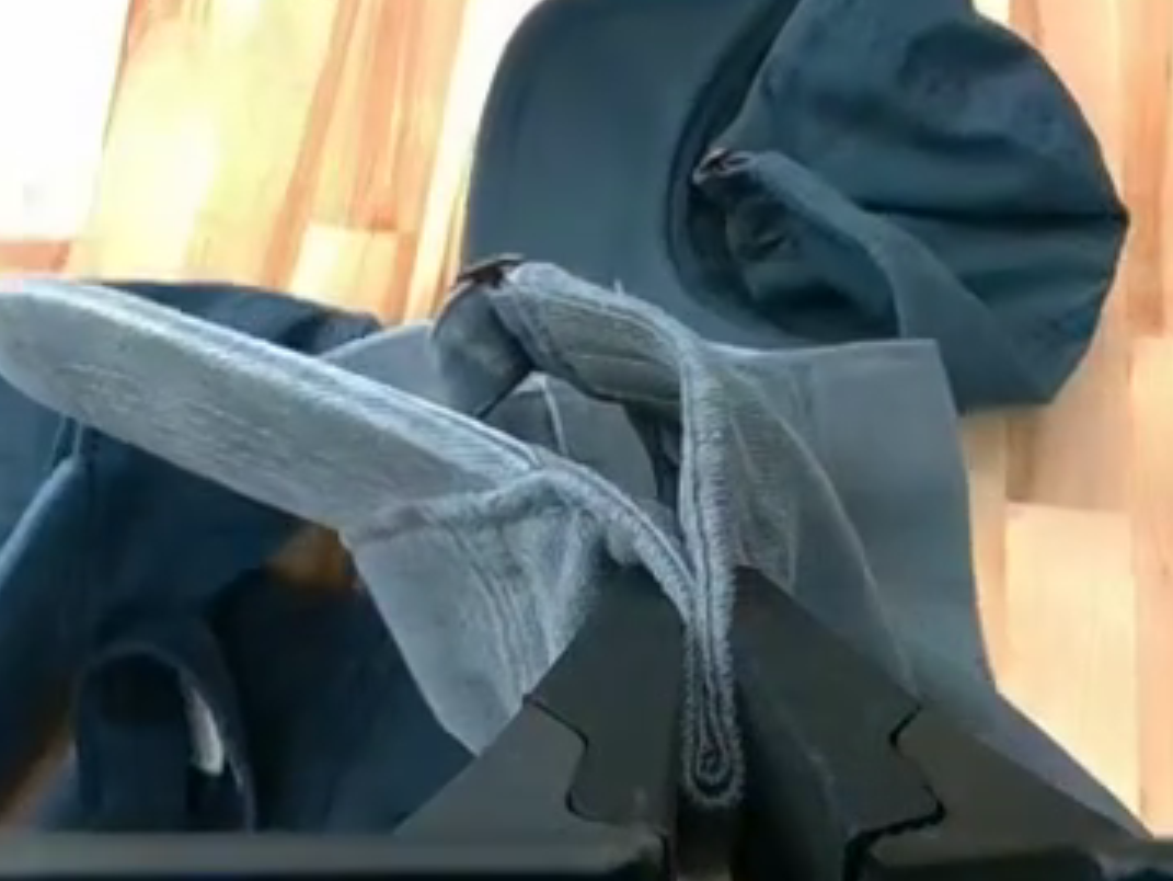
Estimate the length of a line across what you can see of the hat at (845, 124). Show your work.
Physical span: about 22.4 cm
Opposite edges: (518, 35), (1118, 198)
Span in the image = sqrt((1118 - 518)^2 + (198 - 35)^2) = 622 px
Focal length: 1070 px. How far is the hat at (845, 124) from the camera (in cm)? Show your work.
Distance = focal length * physical span / span in the image = 1070 * 22.4 / 622 = 38.5 cm
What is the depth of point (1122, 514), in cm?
37.3
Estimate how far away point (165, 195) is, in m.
0.41
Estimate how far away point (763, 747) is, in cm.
7.9
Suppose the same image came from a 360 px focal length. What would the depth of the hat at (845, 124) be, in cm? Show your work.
Distance = focal length * physical span / span in the image = 360 * 22.4 / 622 = 13.0 cm
